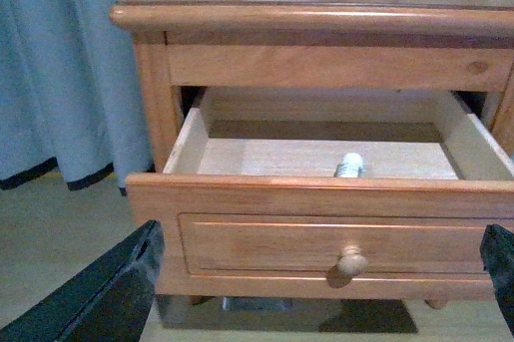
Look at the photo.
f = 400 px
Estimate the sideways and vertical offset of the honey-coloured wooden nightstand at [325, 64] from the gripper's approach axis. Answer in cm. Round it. right 4 cm; down 7 cm
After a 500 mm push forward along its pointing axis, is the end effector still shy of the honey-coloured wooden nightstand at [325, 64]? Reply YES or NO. NO
